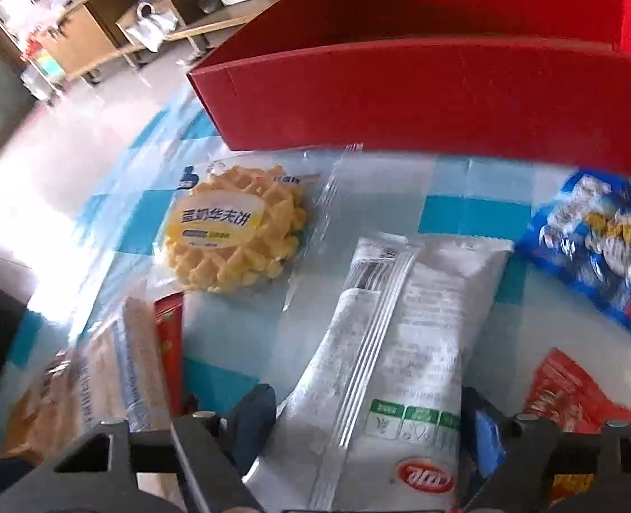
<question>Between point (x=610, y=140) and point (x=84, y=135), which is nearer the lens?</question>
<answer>point (x=610, y=140)</answer>
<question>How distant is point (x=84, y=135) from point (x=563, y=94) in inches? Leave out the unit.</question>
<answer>56.8</answer>
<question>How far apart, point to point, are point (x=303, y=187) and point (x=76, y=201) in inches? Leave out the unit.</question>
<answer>38.8</answer>
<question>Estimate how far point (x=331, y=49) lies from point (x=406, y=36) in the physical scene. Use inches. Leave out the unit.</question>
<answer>7.0</answer>
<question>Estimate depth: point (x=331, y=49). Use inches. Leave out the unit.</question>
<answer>7.5</answer>
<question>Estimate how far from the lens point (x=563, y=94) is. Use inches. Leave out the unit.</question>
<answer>6.1</answer>
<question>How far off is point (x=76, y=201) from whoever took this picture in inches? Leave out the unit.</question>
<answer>38.9</answer>
